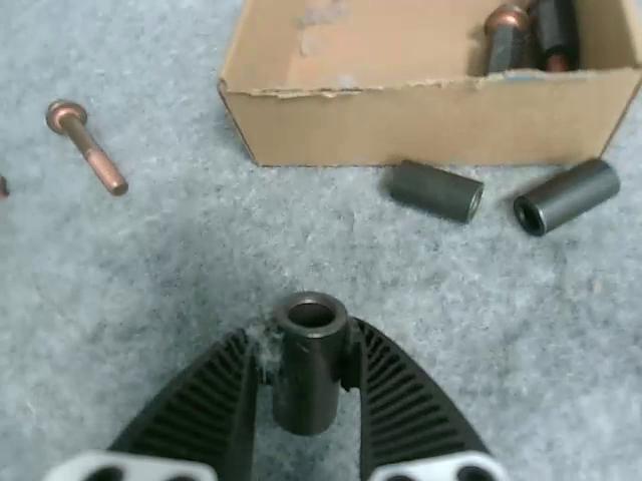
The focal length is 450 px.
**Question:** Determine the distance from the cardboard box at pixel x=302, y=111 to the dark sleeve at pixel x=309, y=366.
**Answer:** 10.7 centimetres.

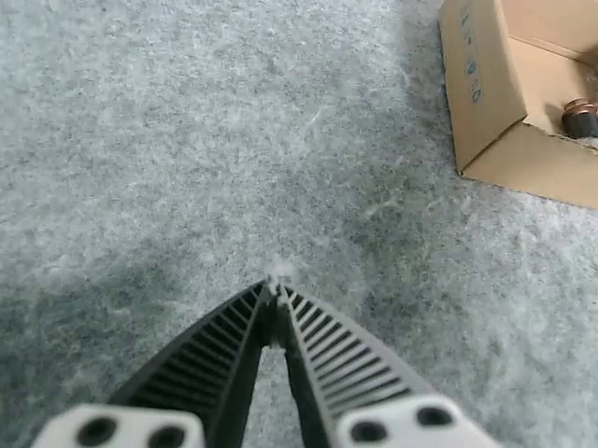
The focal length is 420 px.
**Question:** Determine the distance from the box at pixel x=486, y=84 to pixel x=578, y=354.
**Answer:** 14.9 centimetres.

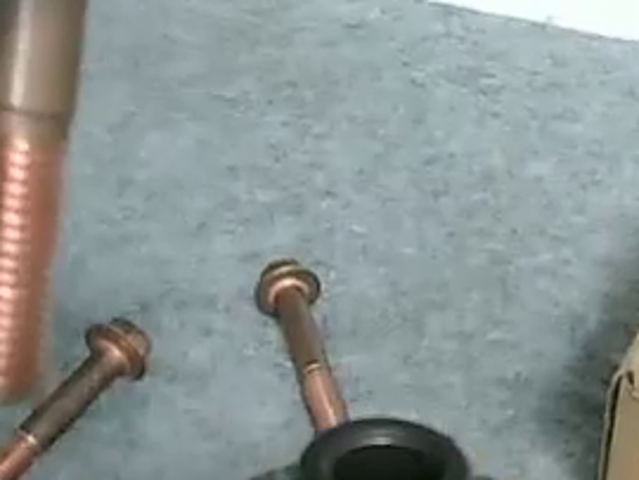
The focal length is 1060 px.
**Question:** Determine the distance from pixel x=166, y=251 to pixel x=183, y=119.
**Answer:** 9.3 centimetres.

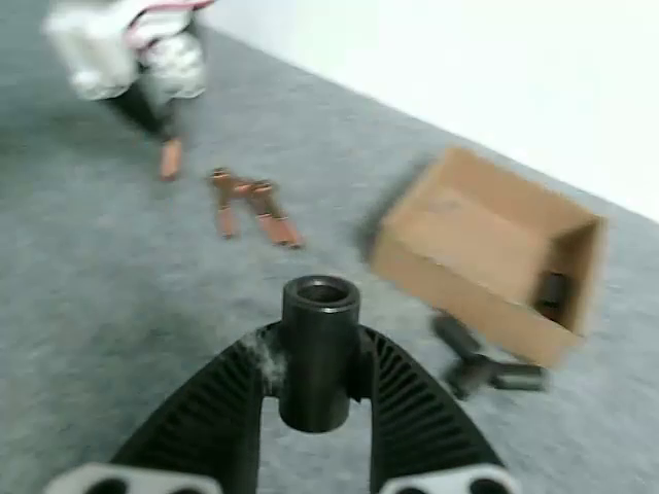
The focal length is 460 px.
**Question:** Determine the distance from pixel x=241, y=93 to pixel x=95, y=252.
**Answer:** 25.6 centimetres.

